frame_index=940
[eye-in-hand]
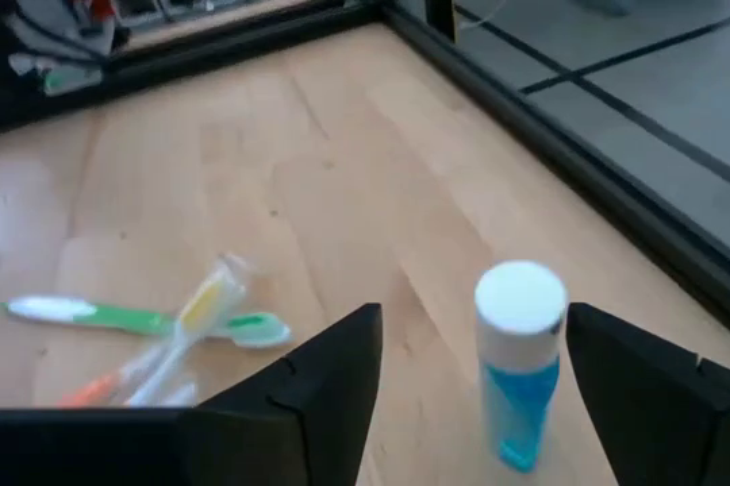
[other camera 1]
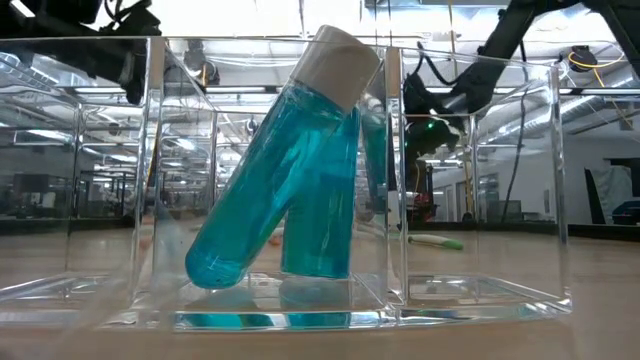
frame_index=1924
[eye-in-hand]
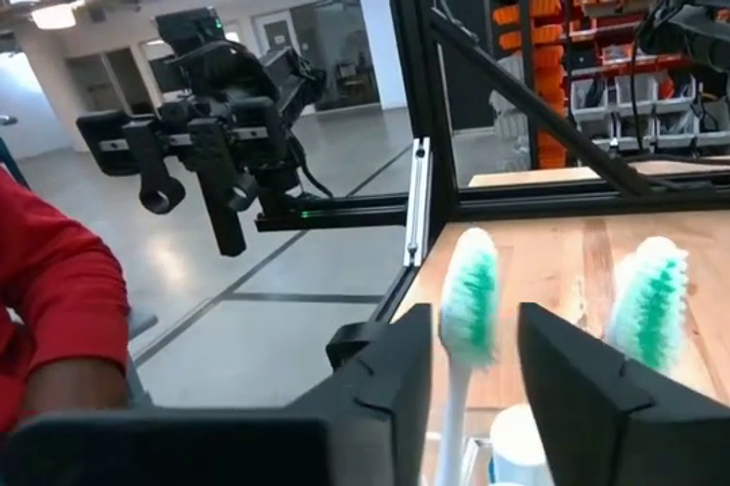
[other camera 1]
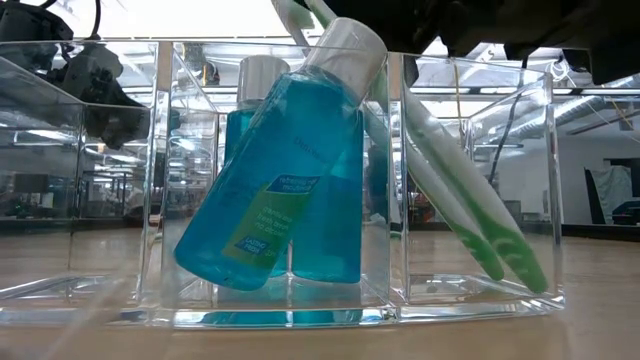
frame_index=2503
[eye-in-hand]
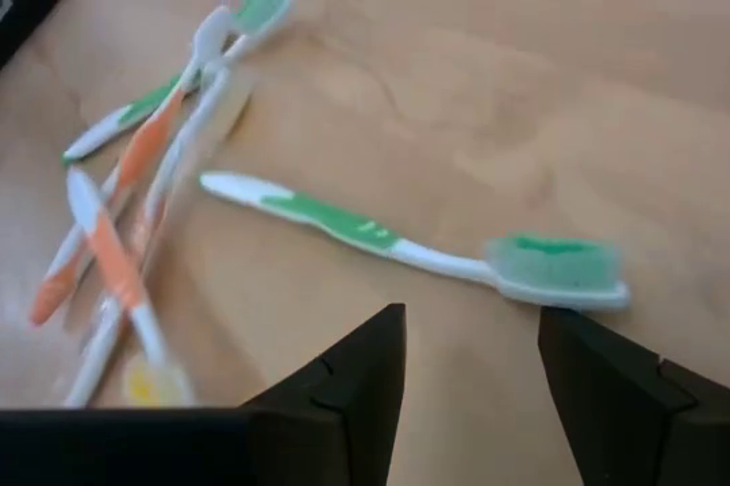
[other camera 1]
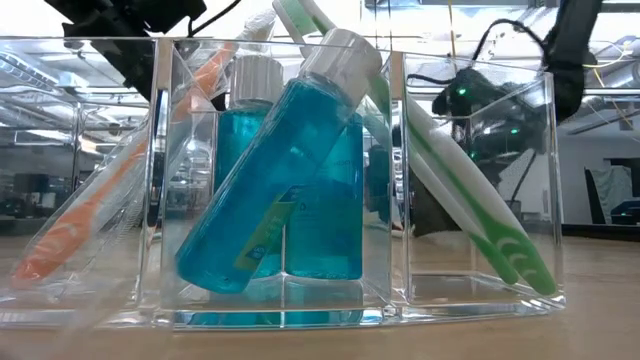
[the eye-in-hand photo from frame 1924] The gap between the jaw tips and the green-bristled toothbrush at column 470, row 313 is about 0.8 centimeters.
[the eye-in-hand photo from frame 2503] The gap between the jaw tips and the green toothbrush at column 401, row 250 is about 3.8 centimeters.
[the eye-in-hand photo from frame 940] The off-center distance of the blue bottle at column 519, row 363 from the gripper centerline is 1.2 centimeters to the right.
